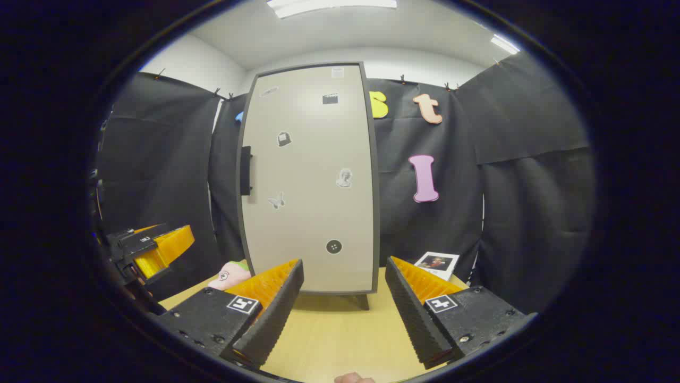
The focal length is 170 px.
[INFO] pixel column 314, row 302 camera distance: 49.6 centimeters
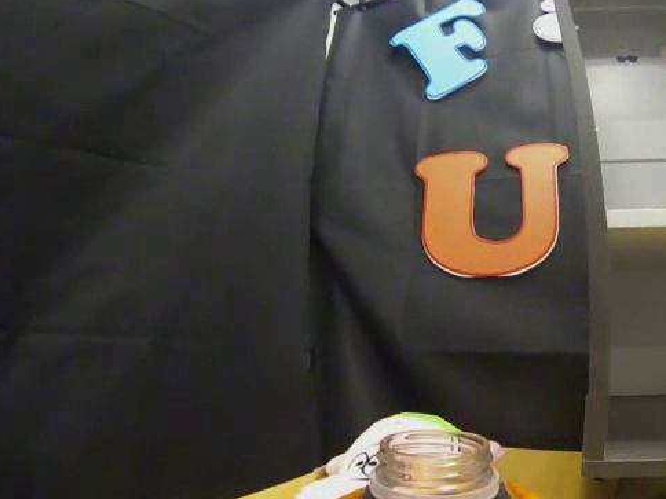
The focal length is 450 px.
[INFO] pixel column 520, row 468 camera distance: 53.4 centimeters
